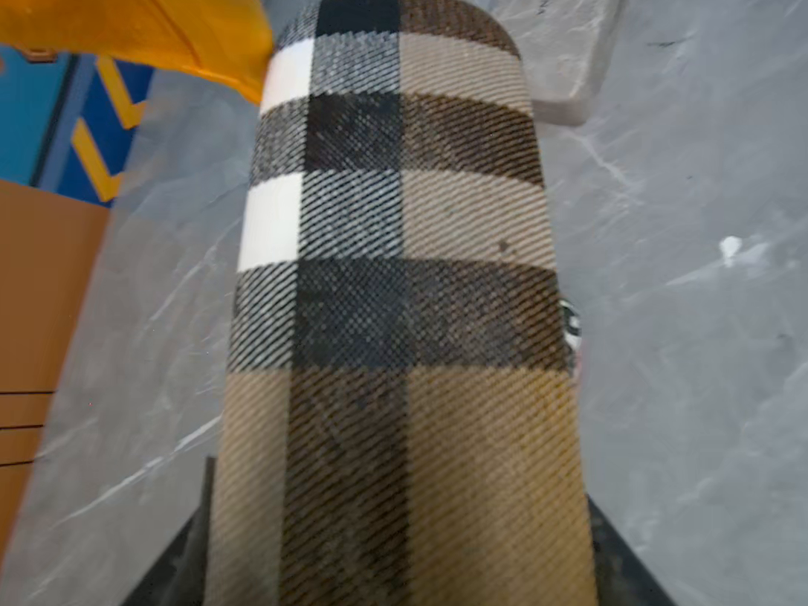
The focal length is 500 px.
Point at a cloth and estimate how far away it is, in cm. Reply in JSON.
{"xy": [402, 555], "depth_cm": 6.7}
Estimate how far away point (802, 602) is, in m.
0.194
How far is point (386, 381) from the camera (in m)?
0.074
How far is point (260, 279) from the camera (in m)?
0.087
